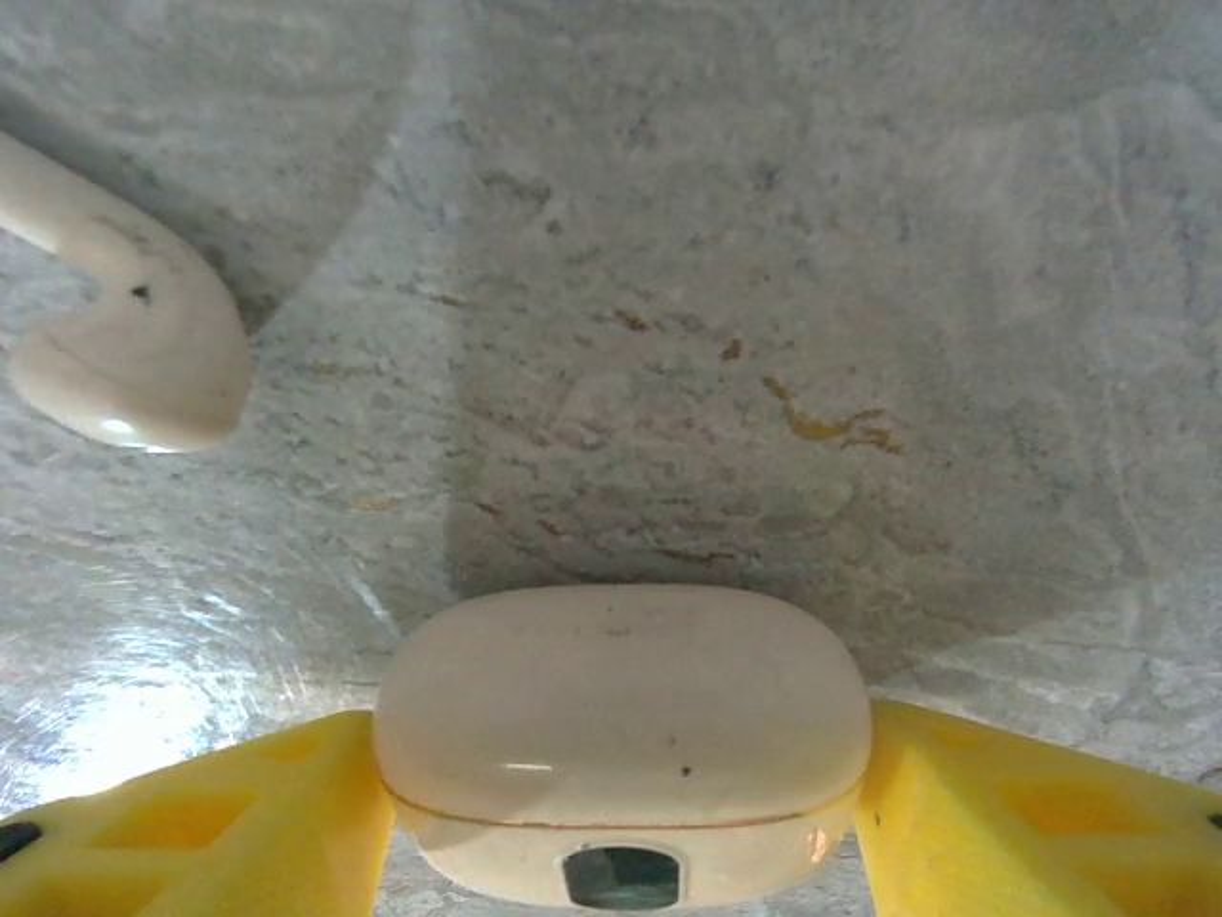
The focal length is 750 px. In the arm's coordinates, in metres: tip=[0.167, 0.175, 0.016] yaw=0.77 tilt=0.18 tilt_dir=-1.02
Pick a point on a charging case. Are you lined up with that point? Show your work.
Charging case: at (592, 746)
Going straight down, the gripper lands at: (622, 741)
Offset right in the picture: about -0.002 m
Offset up in the picture: about 0.019 m
Picture right, in the arm's axes = (cos(yaw), sin(yaw)) = (cos(0.77), sin(0.77)) = (0.718, 0.696)
Picture up, in the arm's axes = (-sin(yaw), cos(yaw)) = (-0.696, 0.718)
Move = offset right * picture right + offset up * picture up = -0.002 * (0.718, 0.696) + 0.019 * (-0.696, 0.718) = (-0.015, 0.012) m
New position = tip + move = (0.167, 0.175) + (-0.015, 0.012) = (0.152, 0.187) m
Distance to move = sqrt((-0.015)^2 + 0.012^2) = 0.019 m
Lined up (within 0.02 m)? 0.019 < 0.02, so yes
